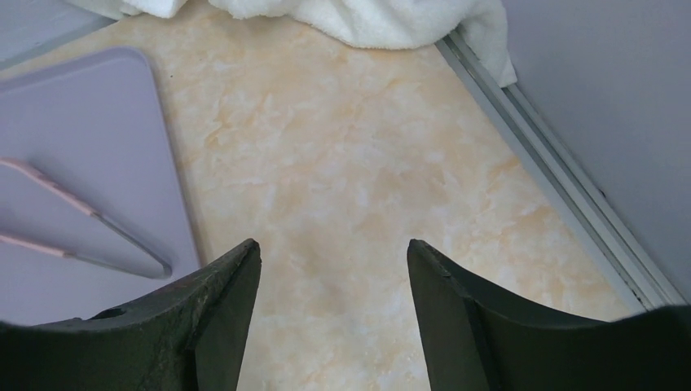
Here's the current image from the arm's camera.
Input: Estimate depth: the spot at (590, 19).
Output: Around 10.8 inches.
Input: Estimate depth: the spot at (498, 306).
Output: Around 3.0 inches.
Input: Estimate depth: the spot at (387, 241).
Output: Around 11.9 inches.
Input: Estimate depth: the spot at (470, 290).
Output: Around 3.5 inches.
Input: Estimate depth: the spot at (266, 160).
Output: Around 12.8 inches.
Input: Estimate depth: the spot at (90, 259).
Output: Around 11.8 inches.
